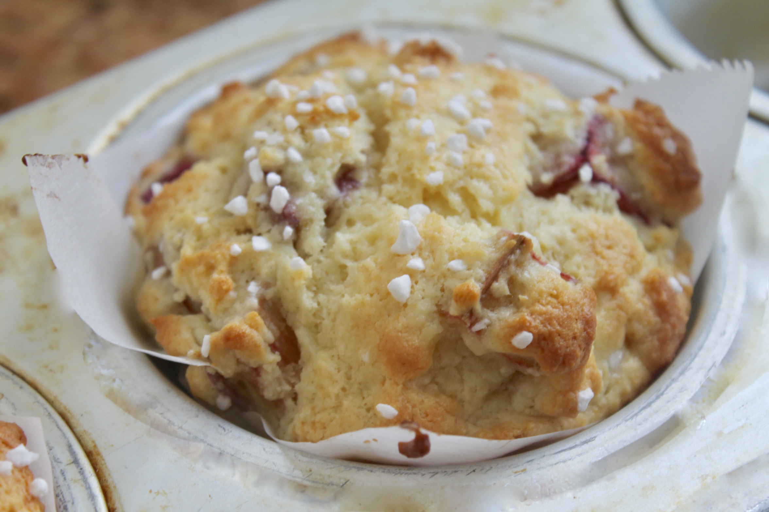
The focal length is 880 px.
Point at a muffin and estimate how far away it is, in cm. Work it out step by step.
Position in the image: (418, 245)
Endpoints: (141, 241), (687, 252)
Size in pixels = √((687 - 141)² + (252 - 241)²) = 546 px
Physical size ≈ 7.1 cm
Depth = focal length × physical size / size in pixels = 880 × 7.1 / 546 = 11.4 cm
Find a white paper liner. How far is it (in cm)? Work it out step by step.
Position in the image: (118, 252)
Endpoints: (58, 268), (726, 183)
Size in pixels = √((726 - 58)² + (268 - 183)²) = 673 px
Physical size ≈ 9.2 cm
Depth = focal length × physical size / size in pixels = 880 × 9.2 / 673 = 12.0 cm
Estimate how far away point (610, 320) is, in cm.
11.0
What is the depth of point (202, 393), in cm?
11.1
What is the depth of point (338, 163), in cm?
11.6
